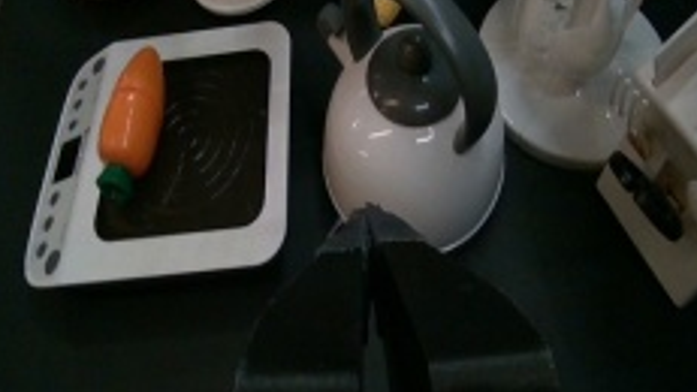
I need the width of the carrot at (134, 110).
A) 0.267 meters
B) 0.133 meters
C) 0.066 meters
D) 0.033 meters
D) 0.033 meters
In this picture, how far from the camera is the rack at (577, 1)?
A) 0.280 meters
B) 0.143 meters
A) 0.280 meters
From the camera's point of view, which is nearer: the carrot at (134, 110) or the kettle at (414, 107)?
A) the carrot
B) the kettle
B) the kettle
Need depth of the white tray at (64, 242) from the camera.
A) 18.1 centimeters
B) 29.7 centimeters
B) 29.7 centimeters
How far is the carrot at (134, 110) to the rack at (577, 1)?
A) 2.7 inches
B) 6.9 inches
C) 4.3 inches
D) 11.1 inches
D) 11.1 inches
